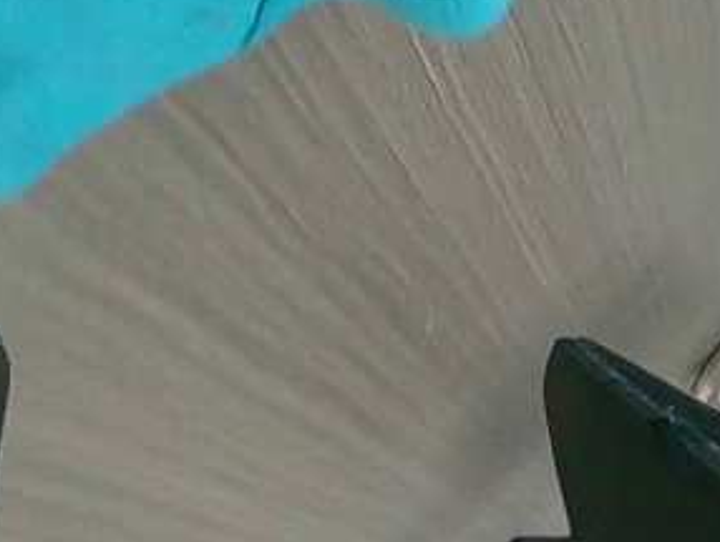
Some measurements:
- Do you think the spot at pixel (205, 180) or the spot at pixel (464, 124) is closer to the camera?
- The spot at pixel (205, 180), it seems.
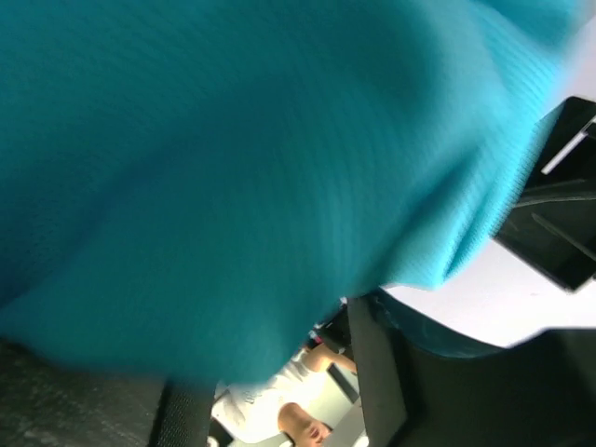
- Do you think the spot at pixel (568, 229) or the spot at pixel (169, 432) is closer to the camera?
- The spot at pixel (169, 432), it seems.
